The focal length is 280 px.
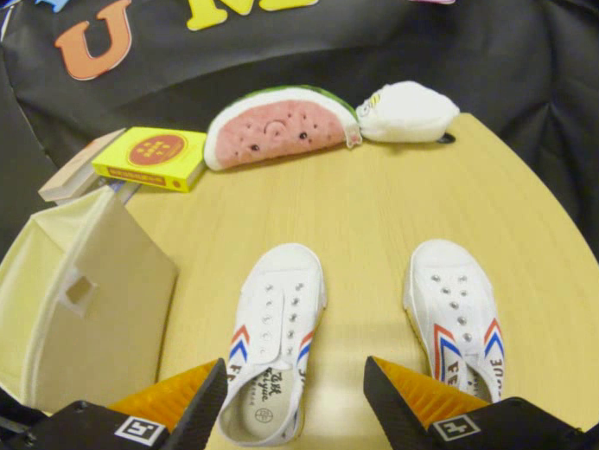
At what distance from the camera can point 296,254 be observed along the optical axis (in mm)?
289

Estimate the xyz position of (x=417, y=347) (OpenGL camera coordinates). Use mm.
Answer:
(112, -131, -221)

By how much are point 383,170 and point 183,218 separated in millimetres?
349

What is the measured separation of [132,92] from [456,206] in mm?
904

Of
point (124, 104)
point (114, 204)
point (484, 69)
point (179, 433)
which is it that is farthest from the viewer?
point (124, 104)

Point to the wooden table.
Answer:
(372, 200)

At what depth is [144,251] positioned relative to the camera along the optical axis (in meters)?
0.287

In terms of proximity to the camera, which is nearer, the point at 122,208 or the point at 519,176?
the point at 122,208

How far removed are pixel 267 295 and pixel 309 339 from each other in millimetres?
65

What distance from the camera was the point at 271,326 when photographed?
226mm

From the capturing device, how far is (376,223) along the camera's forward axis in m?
0.359

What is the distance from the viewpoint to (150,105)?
2.231ft

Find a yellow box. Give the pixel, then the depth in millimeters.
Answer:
(154, 157), 509 millimeters

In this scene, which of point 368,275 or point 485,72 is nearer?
point 368,275

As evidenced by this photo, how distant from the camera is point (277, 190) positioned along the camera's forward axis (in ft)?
1.479

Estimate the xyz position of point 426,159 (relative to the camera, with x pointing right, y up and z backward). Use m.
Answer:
(0.230, 0.139, -0.458)

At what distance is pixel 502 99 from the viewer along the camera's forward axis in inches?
23.64

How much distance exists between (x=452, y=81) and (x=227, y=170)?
0.678m

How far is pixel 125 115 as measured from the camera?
692mm
